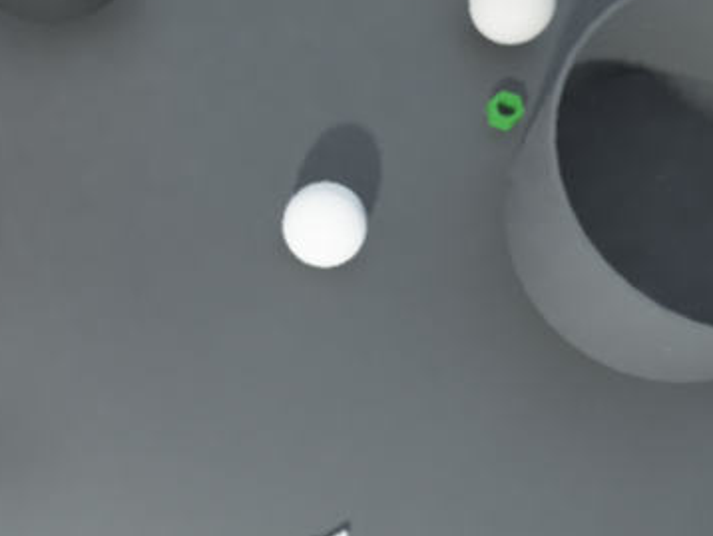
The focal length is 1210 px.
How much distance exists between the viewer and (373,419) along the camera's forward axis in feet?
1.90

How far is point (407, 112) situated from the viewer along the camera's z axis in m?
0.63

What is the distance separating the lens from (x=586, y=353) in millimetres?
599

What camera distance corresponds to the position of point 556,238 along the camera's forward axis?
0.54 m

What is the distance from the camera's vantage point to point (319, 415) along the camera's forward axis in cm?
57.7

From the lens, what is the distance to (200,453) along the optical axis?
566mm

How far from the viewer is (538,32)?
627 mm
